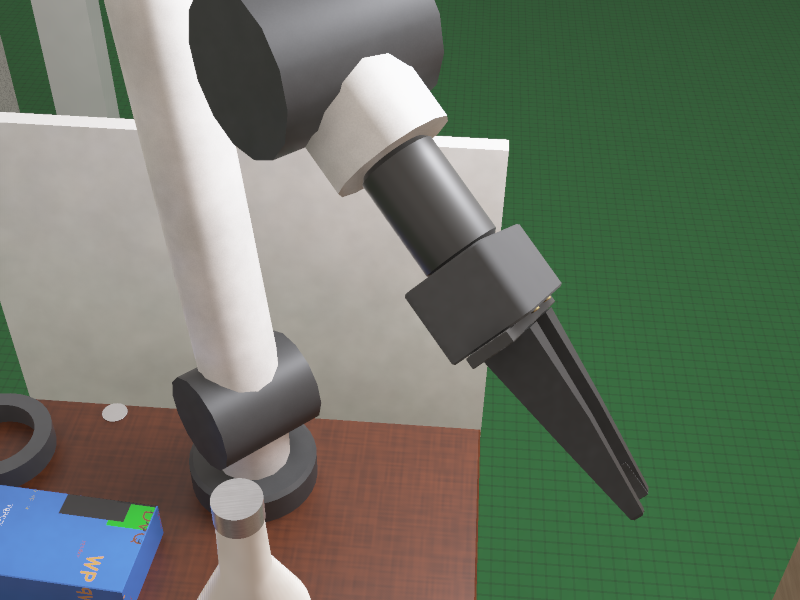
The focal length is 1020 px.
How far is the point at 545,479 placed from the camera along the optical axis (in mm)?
1990

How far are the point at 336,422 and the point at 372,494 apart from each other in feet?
0.323

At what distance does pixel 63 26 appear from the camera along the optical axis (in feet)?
8.067

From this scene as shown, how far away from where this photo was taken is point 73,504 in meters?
0.897

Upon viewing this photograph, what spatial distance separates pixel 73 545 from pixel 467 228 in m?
0.533

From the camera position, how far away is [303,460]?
947mm

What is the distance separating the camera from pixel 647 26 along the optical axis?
351.8cm

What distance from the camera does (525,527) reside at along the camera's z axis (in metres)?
1.902

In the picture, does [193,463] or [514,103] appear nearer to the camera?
[193,463]

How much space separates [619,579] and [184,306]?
123.7 centimetres

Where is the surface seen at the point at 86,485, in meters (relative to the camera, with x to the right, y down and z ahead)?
(-0.295, 0.175, 0.964)

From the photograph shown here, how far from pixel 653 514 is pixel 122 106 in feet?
6.487

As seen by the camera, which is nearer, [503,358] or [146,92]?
[503,358]

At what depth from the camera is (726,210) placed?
2.690m

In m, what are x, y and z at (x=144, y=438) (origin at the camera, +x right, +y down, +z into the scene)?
(-0.252, 0.137, 1.010)

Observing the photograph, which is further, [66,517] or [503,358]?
[66,517]

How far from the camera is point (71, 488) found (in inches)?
37.85
